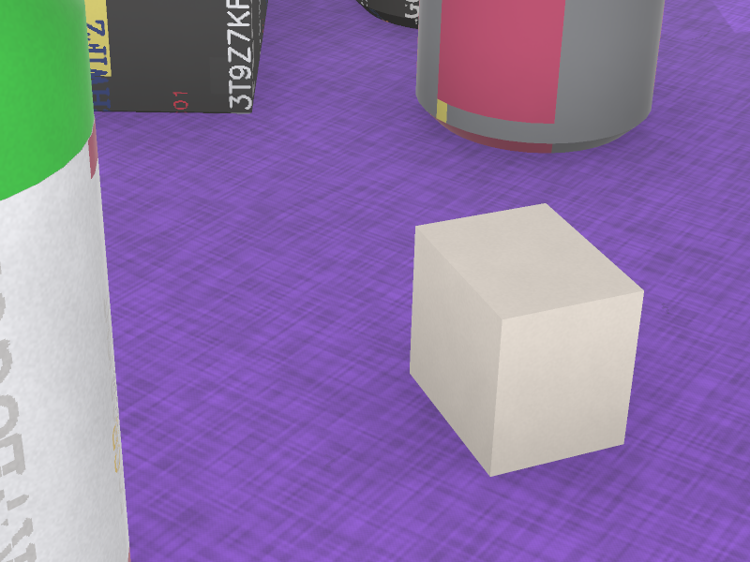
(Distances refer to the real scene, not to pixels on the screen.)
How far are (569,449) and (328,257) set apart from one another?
0.104 m

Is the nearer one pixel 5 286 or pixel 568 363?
pixel 5 286

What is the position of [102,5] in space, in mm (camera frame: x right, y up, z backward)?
(-85, 86, -453)

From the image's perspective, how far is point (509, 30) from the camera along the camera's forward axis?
0.427 meters

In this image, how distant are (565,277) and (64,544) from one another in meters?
0.128

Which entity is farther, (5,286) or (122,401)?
(122,401)

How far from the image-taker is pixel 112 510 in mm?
231

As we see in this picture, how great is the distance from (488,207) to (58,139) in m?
0.238

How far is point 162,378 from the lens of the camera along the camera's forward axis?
0.338m

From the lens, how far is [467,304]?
304mm

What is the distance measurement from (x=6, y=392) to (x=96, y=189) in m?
0.032

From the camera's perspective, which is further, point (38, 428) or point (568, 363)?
point (568, 363)

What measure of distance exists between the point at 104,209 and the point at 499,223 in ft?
0.448

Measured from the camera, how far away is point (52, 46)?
0.613 feet

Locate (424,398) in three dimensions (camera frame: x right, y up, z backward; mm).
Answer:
(11, -27, -333)

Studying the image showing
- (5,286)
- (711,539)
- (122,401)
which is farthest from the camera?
(122,401)

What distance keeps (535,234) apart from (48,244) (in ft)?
0.486

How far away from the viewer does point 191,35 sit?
45.8 centimetres

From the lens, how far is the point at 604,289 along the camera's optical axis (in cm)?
30.0

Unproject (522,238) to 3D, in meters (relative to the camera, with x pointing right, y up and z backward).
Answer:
(0.032, 0.009, -0.319)

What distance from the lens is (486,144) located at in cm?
45.4

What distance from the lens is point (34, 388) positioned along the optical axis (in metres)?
0.202

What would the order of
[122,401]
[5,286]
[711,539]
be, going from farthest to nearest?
[122,401], [711,539], [5,286]
